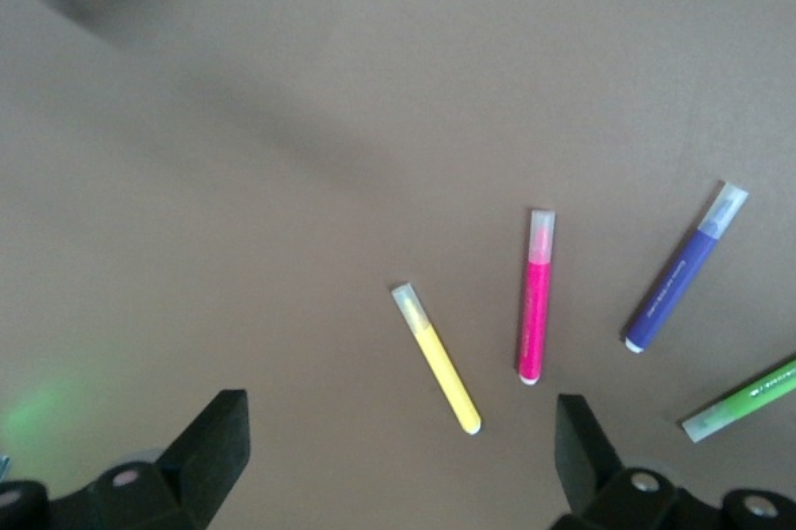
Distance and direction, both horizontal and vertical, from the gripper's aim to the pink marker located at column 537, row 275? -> 8.1 centimeters to the right, then 1.2 centimeters up
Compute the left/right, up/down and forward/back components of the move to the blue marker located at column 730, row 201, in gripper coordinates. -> 20.0 centimeters to the right, then 6.4 centimeters up, then 17.7 centimeters forward
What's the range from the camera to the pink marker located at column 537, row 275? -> 36.2 centimeters
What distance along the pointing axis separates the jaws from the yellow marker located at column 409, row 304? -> 21.7 centimeters
